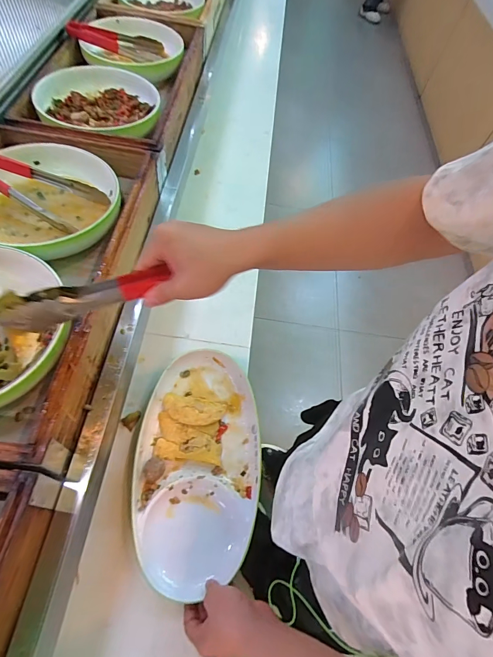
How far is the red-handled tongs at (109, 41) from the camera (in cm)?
83.8
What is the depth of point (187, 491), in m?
0.549
